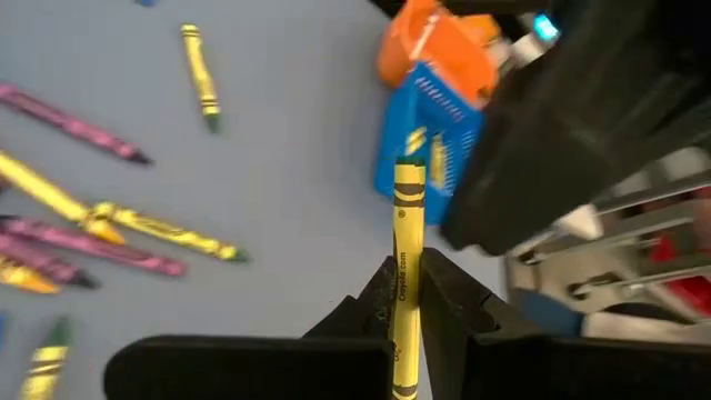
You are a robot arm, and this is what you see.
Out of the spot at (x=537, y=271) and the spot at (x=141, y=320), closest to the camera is the spot at (x=141, y=320).
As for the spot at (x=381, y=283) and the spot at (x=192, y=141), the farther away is the spot at (x=192, y=141).
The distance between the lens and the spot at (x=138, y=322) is 0.19 metres.
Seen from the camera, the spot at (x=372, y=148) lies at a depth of 0.36 metres.
